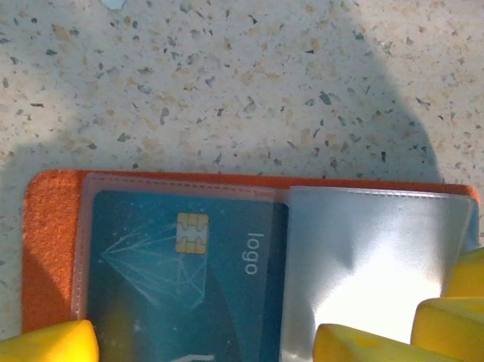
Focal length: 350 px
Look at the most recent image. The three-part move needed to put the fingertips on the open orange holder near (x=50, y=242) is 0.04 m left, 0.02 m up and 0.01 m forward.
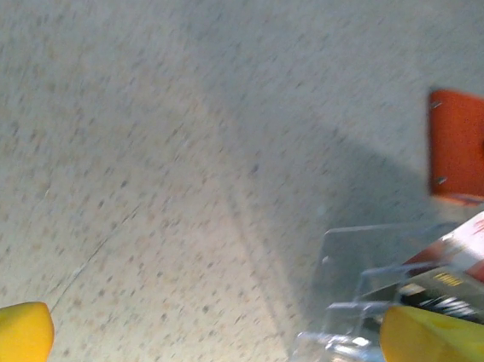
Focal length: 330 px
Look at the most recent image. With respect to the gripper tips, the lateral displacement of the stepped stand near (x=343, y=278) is 0.10 m right.
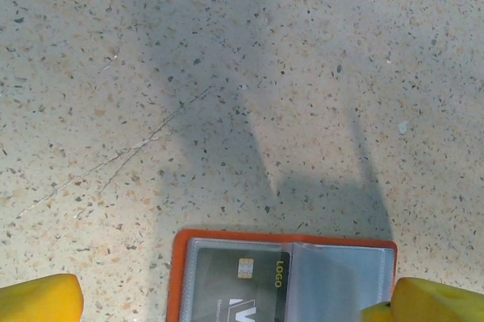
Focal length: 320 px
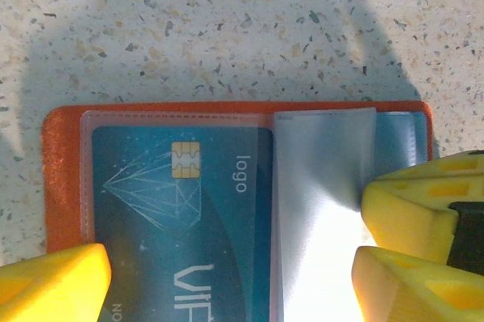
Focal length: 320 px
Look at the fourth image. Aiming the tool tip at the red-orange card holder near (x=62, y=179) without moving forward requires 0.05 m left and 0.02 m up.
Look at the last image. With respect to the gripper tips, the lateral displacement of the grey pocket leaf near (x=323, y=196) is 0.03 m right.
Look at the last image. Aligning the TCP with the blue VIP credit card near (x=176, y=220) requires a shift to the left.
